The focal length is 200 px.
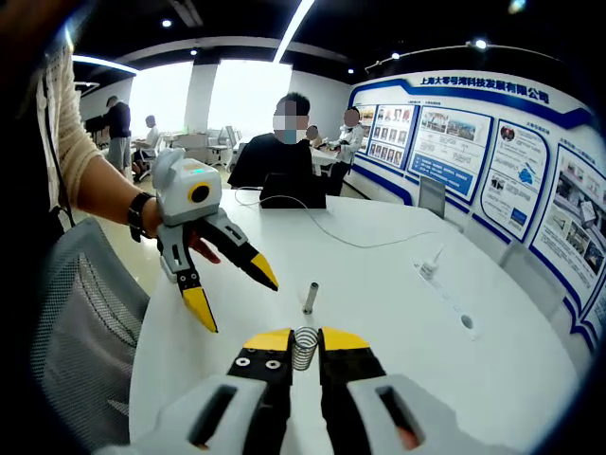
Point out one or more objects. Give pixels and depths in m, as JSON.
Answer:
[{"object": "spring", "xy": [303, 348], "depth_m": 0.108}]

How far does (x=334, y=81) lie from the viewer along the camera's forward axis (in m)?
3.702

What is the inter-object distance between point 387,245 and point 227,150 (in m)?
4.245

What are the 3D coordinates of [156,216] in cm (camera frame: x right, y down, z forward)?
(-19.1, -2.3, 20.1)

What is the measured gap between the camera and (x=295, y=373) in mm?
203

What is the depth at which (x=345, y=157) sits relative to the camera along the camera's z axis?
226.7 cm

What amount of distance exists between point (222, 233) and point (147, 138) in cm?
401.4

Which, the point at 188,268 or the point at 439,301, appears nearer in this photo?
the point at 188,268

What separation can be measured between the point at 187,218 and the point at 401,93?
11.746ft

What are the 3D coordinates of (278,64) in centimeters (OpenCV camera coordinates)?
(-61.8, -376.1, 320.8)

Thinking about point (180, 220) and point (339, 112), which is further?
point (339, 112)

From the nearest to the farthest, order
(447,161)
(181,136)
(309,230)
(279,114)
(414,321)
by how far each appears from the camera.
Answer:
(414,321), (309,230), (279,114), (447,161), (181,136)

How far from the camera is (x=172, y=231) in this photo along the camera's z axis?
0.622 feet

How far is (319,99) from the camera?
12.748 feet

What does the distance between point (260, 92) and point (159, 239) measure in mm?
4629

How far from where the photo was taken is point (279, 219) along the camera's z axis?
1.846ft

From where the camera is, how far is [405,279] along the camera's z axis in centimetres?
41.3

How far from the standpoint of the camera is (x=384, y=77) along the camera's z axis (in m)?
2.675
